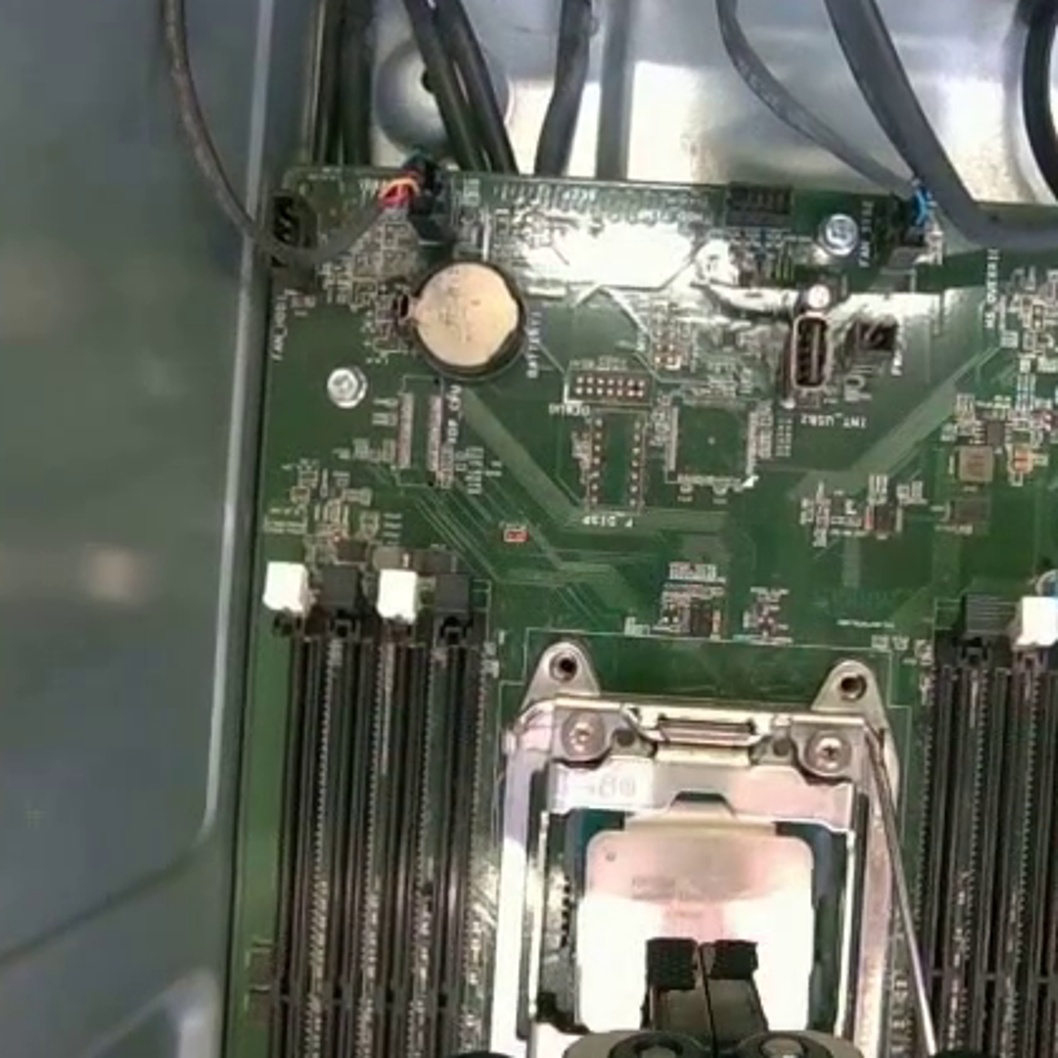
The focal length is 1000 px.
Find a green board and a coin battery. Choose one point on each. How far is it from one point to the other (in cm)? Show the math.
Green board: pixel (704, 525), depth ~ 19.5 cm
Coin battery: pixel (467, 318), depth ~ 19.0 cm
Offset across the image ~ 6.0 cm
Depth offset = 19.5 - 19.0 = 0.5 cm
Distance = sqrt(offset across the image**2 + depth offset**2) = sqrt(6.0**2 + 0.5**2) = 6.0 cm
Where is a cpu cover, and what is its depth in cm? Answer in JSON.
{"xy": [688, 736], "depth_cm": 18.9}
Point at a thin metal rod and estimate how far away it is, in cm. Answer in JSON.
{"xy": [910, 938], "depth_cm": 19.2}
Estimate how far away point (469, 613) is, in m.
0.185
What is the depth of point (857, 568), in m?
0.195
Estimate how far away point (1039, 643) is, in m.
0.178
